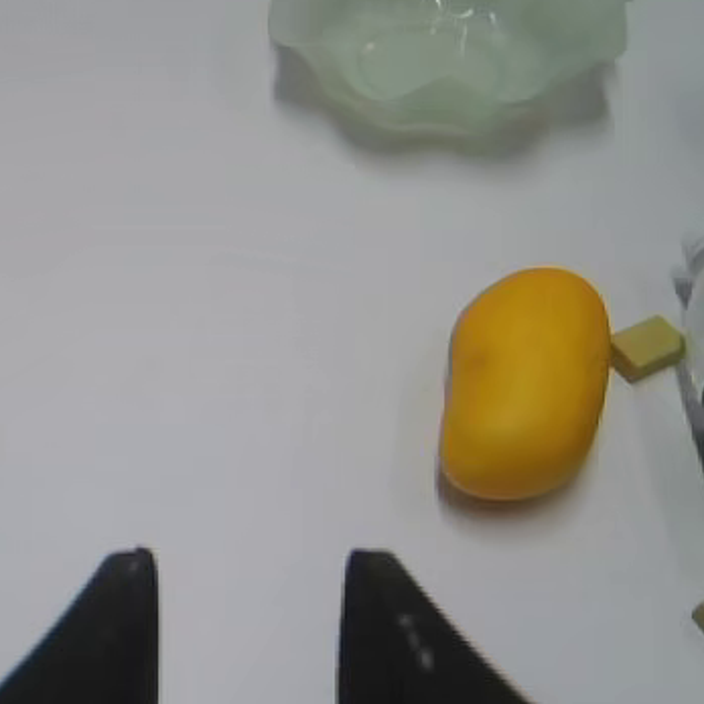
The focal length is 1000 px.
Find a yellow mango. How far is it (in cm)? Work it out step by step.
Location: (530, 341)
Edges: (449, 376), (603, 392)
Apparent span = √((603 − 449)² + (392 − 376)²) = 155 px
Physical span ≈ 5.9 cm
Depth = focal length × physical span / apparent span = 1000 × 5.9 / 155 = 38.1 cm
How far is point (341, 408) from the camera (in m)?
0.44
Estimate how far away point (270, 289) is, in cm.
48.6
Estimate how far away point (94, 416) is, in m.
0.43
